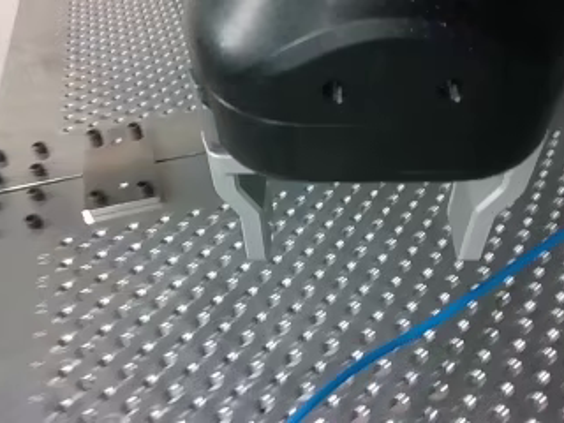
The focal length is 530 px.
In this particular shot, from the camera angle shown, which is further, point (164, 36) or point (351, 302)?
point (164, 36)

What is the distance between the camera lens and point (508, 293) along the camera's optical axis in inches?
11.35

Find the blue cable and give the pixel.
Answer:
[469, 295]

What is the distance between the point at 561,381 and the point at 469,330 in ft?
0.158

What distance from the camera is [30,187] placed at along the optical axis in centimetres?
39.4

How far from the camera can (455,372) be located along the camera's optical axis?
25.4cm

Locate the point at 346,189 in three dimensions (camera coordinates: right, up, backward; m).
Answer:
(0.044, 0.015, -0.368)

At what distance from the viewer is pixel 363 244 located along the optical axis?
1.072 ft

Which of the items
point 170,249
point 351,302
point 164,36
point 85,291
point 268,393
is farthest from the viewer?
point 164,36

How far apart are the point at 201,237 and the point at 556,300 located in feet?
0.694

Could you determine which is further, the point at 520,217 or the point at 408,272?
the point at 520,217

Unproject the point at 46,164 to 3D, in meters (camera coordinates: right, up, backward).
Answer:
(-0.174, 0.034, -0.414)

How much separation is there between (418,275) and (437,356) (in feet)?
0.180

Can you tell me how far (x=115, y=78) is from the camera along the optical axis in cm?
51.5

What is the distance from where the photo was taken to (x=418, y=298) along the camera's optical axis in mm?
291

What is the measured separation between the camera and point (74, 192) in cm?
38.5

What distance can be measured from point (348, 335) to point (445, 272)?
0.072 metres

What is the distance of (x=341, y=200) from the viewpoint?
361 millimetres
